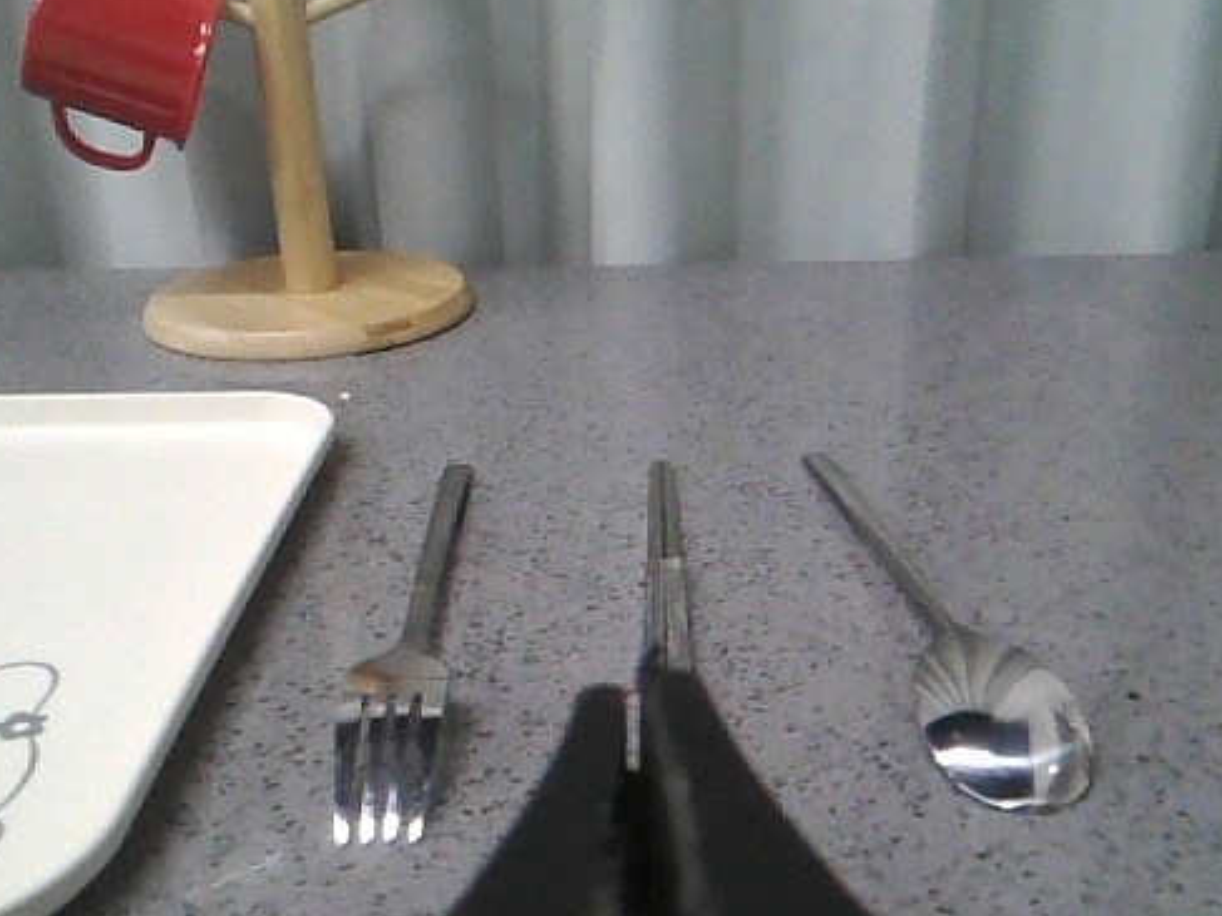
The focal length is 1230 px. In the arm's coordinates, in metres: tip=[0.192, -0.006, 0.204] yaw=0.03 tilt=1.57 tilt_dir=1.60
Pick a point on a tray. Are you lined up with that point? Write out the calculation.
Tray: pixel (43, 560)
Spot straight below the gripper: below the image
Gap right in the image: about -0.174 m
Gap up in the image: about 0.225 m
Image right, in the arm's axes = (cos(yaw), sin(yaw)) = (cos(0.03), sin(0.03)) = (1.000, 0.030)
Image up, in the arm's axes = (-sin(yaw), cos(yaw)) = (-0.030, 1.000)
Move = gap right * image right + gap up * image up = -0.174 * (1.000, 0.030) + 0.225 * (-0.030, 1.000) = (-0.181, 0.220) m
Target = tip + move = (0.192, -0.006) + (-0.181, 0.220) = (0.011, 0.214) m
Length of the move = sqrt((-0.181)^2 + 0.220^2) = 0.285 m
Lined up (within 0.02 m)? 0.285 >= 0.02, so no
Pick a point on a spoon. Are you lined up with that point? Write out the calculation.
Spoon: pixel (1004, 724)
Spot straight below the gripper: below the image
Gap right in the image: about 0.075 m
Gap up in the image: about 0.132 m
Image right, in the arm's axes = (cos(yaw), sin(yaw)) = (cos(0.03), sin(0.03)) = (1.000, 0.030)
Image up, in the arm's axes = (-sin(yaw), cos(yaw)) = (-0.030, 1.000)
Move = gap right * image right + gap up * image up = 0.075 * (1.000, 0.030) + 0.132 * (-0.030, 1.000) = (0.071, 0.134) m
Target = tip + move = (0.192, -0.006) + (0.071, 0.134) = (0.263, 0.128) m
Length of the move = sqrt(0.071^2 + 0.134^2) = 0.152 m
Lined up (within 0.02 m)? 0.152 >= 0.02, so no
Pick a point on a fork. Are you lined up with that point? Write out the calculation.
Fork: pixel (385, 731)
Spot straight below the gripper: below the image
Gap right in the image: about -0.057 m
Gap up in the image: about 0.126 m
Image right, in the arm's axes = (cos(yaw), sin(yaw)) = (cos(0.03), sin(0.03)) = (1.000, 0.030)
Image up, in the arm's axes = (-sin(yaw), cos(yaw)) = (-0.030, 1.000)
Move = gap right * image right + gap up * image up = -0.057 * (1.000, 0.030) + 0.126 * (-0.030, 1.000) = (-0.061, 0.124) m
Target = tip + move = (0.192, -0.006) + (-0.061, 0.124) = (0.131, 0.118) m
Length of the move = sqrt((-0.061)^2 + 0.124^2) = 0.138 m
Lined up (within 0.02 m)? 0.138 >= 0.02, so no
